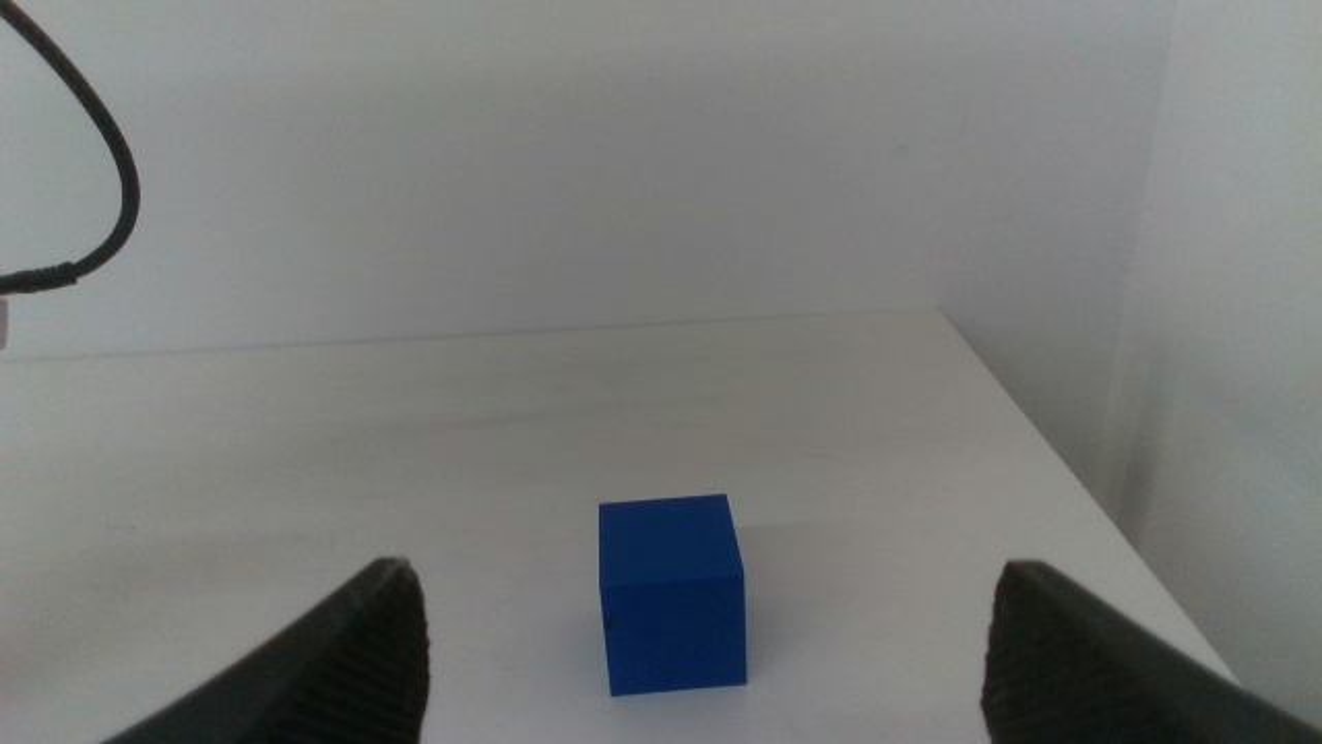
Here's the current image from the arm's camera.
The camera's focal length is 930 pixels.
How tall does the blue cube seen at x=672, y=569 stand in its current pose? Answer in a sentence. As it sits, the blue cube seen at x=672, y=569 is 0.050 m tall.
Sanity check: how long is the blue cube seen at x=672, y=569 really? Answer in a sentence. Lengthwise, the blue cube seen at x=672, y=569 comes in at around 0.068 m.
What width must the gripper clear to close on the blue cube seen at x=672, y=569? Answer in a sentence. The blue cube seen at x=672, y=569 has a width of 0.047 m.
